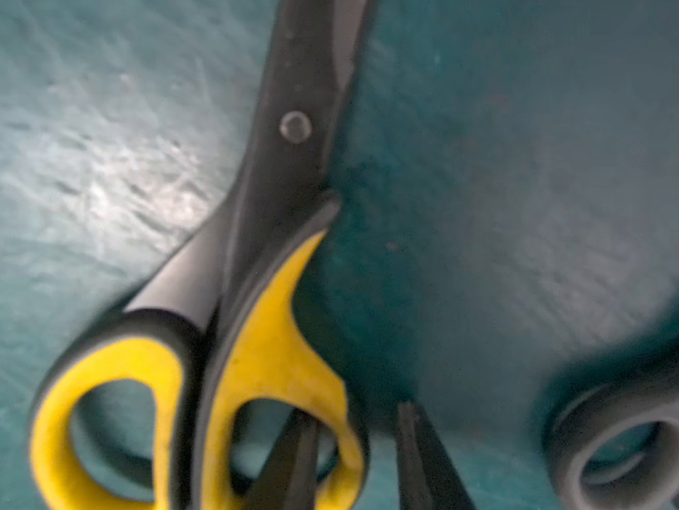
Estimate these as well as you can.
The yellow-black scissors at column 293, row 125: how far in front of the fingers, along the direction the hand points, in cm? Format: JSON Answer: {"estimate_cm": 0.7}
